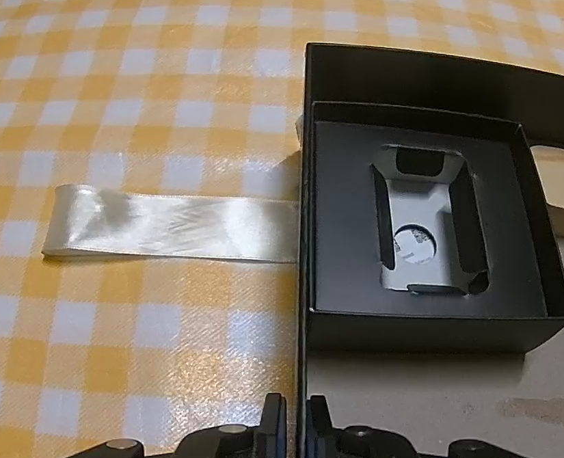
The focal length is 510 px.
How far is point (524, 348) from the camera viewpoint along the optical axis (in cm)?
19.7

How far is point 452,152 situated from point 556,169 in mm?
62

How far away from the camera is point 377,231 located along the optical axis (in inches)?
7.89

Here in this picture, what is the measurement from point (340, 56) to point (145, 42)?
0.14 metres

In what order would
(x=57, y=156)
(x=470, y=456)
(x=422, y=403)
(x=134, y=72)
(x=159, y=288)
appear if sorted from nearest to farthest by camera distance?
1. (x=470, y=456)
2. (x=422, y=403)
3. (x=159, y=288)
4. (x=57, y=156)
5. (x=134, y=72)

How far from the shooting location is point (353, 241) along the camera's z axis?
0.20 meters

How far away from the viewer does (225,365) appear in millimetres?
203

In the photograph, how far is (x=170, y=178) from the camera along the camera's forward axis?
247mm

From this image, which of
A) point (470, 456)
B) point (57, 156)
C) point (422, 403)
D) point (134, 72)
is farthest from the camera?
point (134, 72)

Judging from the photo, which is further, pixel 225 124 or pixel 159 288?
pixel 225 124

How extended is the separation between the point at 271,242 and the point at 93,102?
0.14 metres

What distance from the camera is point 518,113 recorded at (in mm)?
224

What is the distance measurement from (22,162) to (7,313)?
8.5 cm

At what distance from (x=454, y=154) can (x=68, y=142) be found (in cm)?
19.6

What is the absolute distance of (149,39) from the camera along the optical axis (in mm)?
296

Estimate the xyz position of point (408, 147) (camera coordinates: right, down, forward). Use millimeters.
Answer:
(56, -37, 222)

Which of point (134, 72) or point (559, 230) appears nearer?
point (559, 230)

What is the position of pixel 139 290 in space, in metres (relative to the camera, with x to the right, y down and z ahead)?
(-0.063, 0.026, 0.218)

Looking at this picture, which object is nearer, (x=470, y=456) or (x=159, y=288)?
(x=470, y=456)

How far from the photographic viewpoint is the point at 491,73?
209 mm

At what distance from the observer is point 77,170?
24.8cm

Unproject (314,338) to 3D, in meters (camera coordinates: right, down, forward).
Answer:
(0.012, 0.041, 0.189)

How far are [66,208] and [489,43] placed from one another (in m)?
0.28
